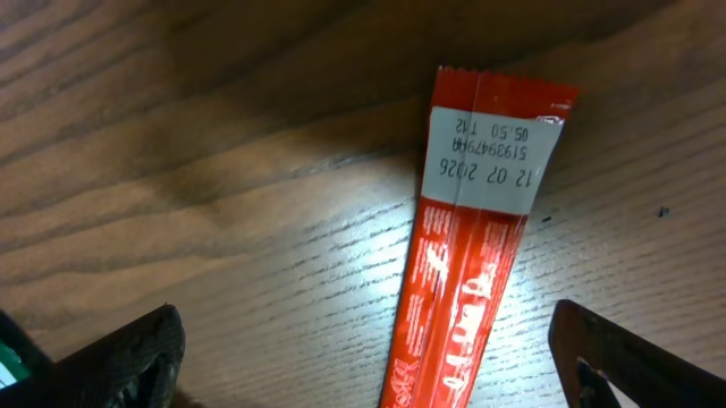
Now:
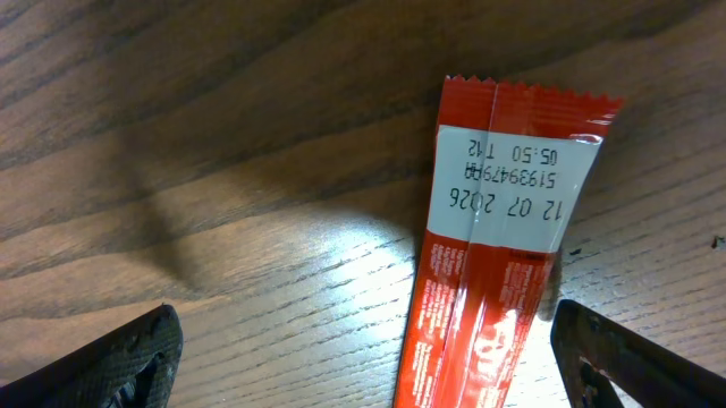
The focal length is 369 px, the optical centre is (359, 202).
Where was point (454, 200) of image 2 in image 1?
[443, 168]
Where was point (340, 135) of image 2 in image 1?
[351, 115]
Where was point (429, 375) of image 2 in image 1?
[421, 325]
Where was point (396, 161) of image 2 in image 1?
[397, 138]
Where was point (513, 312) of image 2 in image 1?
[491, 265]
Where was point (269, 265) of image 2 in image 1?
[286, 227]
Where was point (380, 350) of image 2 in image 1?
[379, 306]
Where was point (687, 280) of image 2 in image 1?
[640, 246]
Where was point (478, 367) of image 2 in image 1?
[462, 316]
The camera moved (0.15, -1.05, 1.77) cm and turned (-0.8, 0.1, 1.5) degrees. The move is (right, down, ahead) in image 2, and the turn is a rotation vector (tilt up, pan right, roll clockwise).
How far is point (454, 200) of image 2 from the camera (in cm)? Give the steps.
Match in image 1: (443, 168)
Lens distortion: small
With the camera's turn undone = (443, 168) rotated by (0.8, -0.1, -1.5) degrees = (441, 161)
Disparity in y = 161 - 200 = -39 px
Pixels from centre = 161 - 202 = -41 px
Depth = (focal length × move down - pixels from centre × move ahead) / disparity = (369 × (-1.05) - (-41) × 1.77) / (-39) = (-387.45 - (-72.57)) / (-39) = -314.88 / (-39) = 8.1 cm
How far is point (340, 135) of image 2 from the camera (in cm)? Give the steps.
Match in image 1: (351, 115)
Lens distortion: small
With the camera's turn undone = (351, 115) rotated by (0.8, -0.1, -1.5) degrees = (348, 110)
Disparity in y = 110 - 135 = -25 px
Pixels from centre = 110 - 202 = -92 px
Depth = (focal length × move down - pixels from centre × move ahead) / disparity = (369 × (-1.05) - (-92) × 1.77) / (-25) = (-387.45 - (-162.84)) / (-25) = -224.61 / (-25) = 9.0 cm
